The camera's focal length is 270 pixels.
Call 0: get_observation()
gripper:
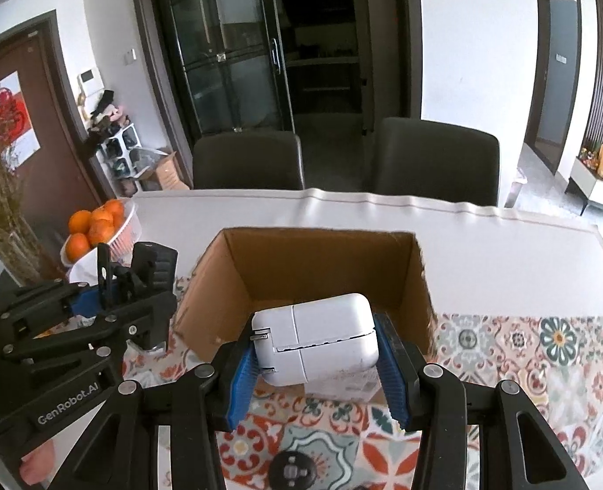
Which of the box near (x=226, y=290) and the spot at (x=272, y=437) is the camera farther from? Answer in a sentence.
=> It's the box near (x=226, y=290).
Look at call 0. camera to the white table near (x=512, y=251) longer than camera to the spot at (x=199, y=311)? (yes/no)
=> Yes.
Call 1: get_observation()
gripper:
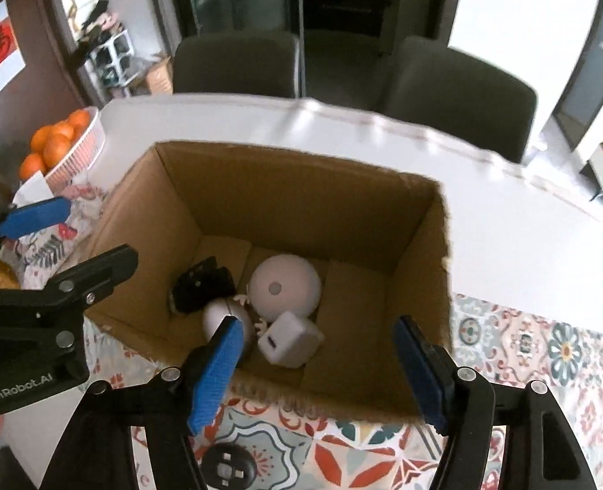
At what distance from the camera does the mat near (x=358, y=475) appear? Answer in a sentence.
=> The mat near (x=358, y=475) sits about 189mm away.
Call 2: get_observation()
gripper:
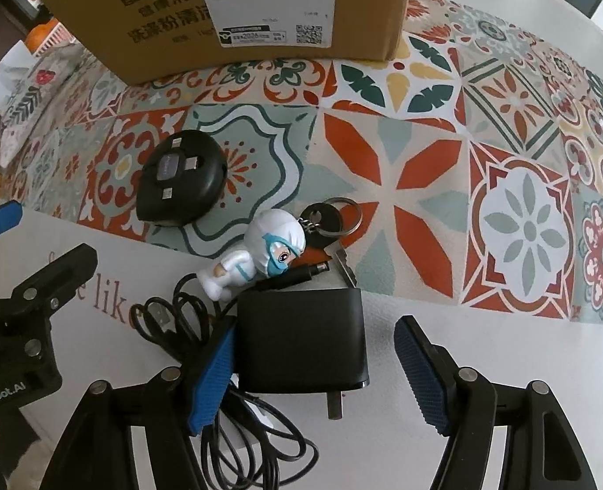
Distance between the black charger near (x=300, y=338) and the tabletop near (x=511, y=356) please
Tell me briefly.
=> Just about 120mm.
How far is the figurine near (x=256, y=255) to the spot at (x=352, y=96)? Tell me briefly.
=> Roughly 112mm in a straight line.
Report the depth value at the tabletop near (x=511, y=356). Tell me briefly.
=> Roughly 107mm from the viewpoint.
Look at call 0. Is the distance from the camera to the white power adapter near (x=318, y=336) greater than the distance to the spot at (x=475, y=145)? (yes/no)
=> No.
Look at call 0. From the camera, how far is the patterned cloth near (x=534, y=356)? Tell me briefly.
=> Approximately 264mm.
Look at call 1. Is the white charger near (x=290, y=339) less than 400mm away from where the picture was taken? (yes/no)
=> Yes.
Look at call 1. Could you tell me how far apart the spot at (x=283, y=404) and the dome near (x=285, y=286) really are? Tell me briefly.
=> Approximately 145mm.
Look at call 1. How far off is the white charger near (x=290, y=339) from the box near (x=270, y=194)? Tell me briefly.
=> 118mm or so.
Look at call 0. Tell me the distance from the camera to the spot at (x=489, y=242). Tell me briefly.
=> 440mm or so.
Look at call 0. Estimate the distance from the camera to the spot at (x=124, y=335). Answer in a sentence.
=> The camera is 105mm from the spot at (x=124, y=335).
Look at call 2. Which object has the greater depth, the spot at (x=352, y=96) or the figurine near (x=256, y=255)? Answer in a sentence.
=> It's the spot at (x=352, y=96).
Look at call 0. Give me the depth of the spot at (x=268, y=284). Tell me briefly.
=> Roughly 381mm from the viewpoint.
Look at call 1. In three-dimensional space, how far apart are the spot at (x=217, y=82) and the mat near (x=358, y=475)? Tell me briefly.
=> Around 740mm.
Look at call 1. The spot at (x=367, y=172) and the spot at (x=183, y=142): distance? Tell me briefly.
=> approx 145mm
